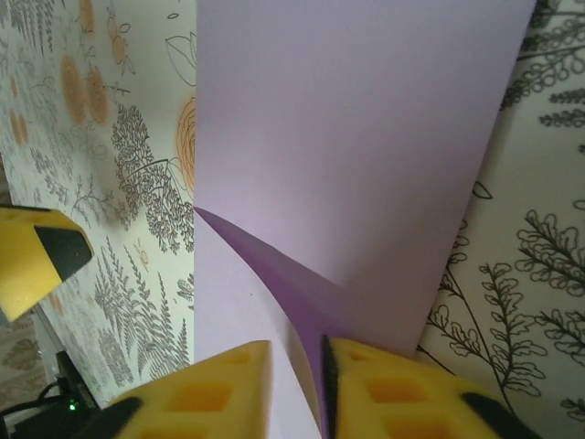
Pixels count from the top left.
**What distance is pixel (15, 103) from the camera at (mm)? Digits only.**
343

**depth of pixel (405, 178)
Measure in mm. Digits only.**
76

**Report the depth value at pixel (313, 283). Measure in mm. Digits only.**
103

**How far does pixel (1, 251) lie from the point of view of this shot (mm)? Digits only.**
162

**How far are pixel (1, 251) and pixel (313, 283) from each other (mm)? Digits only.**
152

